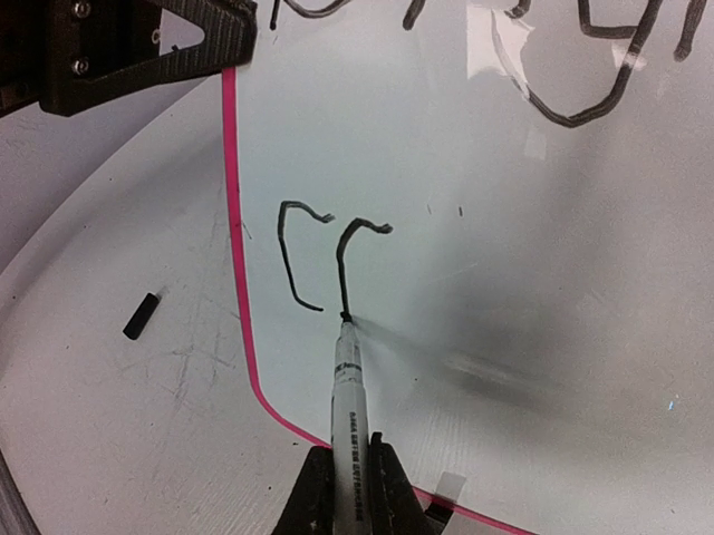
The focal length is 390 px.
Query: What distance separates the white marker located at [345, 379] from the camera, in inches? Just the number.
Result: 4.2
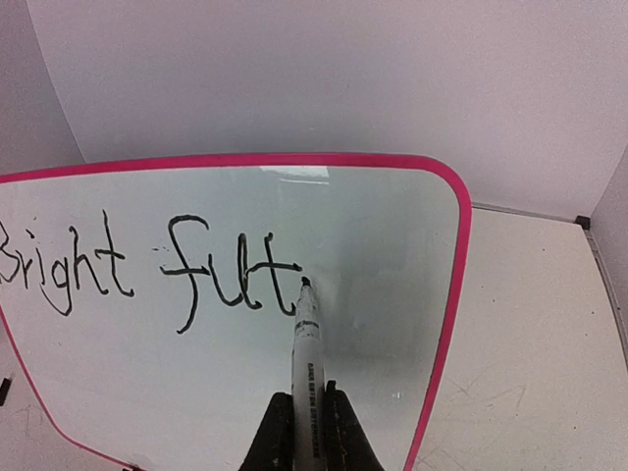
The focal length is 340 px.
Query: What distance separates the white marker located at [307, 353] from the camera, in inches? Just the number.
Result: 3.9
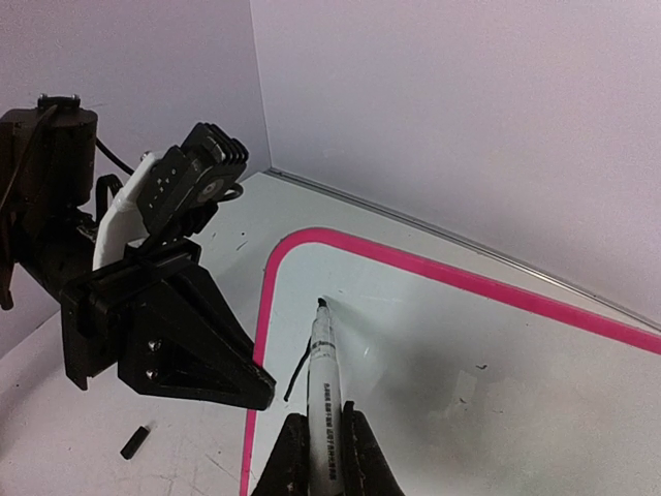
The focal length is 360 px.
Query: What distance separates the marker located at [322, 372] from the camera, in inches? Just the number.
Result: 3.9
